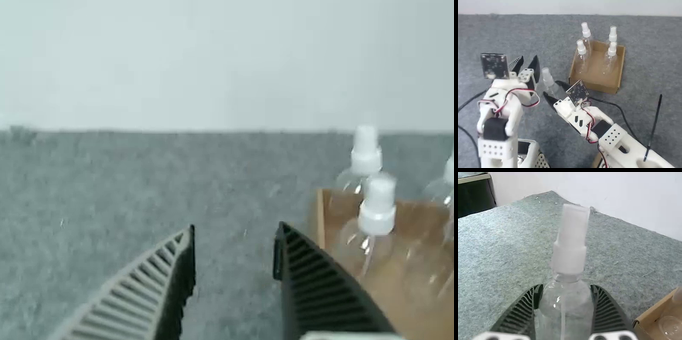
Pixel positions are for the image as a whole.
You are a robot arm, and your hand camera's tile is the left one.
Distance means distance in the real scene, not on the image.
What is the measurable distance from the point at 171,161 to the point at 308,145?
16.9 centimetres

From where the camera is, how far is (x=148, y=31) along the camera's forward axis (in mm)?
452

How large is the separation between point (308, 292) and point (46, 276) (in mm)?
291

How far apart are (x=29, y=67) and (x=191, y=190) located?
0.858ft

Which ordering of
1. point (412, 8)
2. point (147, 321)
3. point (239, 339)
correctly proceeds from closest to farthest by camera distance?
point (147, 321) < point (239, 339) < point (412, 8)

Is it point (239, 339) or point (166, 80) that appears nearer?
point (239, 339)

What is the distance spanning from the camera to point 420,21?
0.445m

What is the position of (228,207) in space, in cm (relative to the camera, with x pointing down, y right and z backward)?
(3.7, 0.1, -38.4)

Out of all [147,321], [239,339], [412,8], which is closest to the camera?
[147,321]

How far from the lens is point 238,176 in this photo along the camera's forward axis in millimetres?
419

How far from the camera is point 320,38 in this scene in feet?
1.506

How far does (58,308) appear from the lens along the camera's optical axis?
0.993ft

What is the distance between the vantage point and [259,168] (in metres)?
0.432

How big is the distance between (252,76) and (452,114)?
282 mm

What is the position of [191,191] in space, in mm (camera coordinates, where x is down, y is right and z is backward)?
(22, -37, -397)

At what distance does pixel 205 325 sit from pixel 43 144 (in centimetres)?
28.5

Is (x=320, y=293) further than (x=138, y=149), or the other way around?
(x=138, y=149)

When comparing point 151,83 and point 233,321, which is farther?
point 151,83

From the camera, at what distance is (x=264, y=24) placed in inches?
17.62

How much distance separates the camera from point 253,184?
0.412 metres

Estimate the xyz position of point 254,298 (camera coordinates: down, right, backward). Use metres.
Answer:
(0.105, 0.022, -0.316)

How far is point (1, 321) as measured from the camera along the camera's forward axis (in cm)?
29.5

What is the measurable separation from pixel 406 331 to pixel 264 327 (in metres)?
0.113
